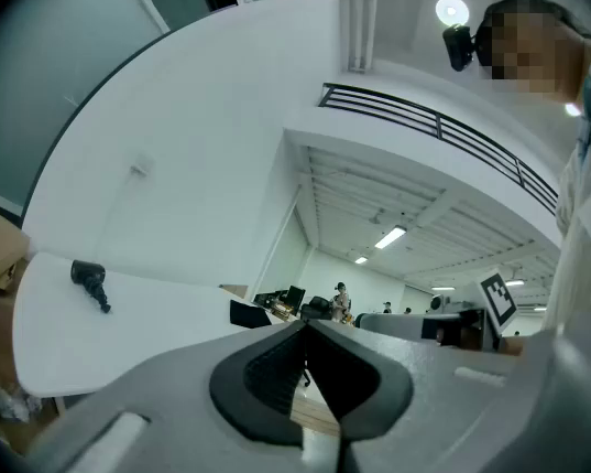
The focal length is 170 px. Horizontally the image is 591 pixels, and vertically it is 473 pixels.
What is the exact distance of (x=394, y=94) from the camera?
169.1 cm

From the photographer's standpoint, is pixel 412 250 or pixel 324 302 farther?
pixel 412 250

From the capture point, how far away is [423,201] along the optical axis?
1927 millimetres

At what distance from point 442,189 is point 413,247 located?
2.042 m

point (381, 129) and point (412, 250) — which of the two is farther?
point (412, 250)

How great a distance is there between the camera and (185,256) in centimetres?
103.7

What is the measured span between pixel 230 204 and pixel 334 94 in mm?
2125

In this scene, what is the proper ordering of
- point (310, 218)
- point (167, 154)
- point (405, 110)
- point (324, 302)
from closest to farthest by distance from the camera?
point (167, 154), point (405, 110), point (324, 302), point (310, 218)

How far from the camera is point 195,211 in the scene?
101.0 centimetres

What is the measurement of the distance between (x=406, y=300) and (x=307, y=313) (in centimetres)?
439.2

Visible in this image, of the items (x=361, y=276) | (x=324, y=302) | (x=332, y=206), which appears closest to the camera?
(x=324, y=302)

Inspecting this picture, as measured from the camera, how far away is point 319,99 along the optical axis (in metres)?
2.097

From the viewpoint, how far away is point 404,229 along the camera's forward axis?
2.205m

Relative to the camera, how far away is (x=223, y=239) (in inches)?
54.77

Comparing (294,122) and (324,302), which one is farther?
(324,302)

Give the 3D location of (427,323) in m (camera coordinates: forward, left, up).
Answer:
(0.114, -0.118, -0.079)

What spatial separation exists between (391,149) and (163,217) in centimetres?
183.6

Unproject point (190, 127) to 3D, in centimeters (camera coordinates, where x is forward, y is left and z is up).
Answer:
(74.6, 58.1, 59.6)

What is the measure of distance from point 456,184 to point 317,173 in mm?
1874

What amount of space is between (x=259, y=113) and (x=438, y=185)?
1.847 metres

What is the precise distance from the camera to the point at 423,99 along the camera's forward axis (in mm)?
1587

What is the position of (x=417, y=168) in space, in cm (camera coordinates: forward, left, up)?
(129.2, -115.7, 66.4)

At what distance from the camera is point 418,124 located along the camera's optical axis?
1523mm
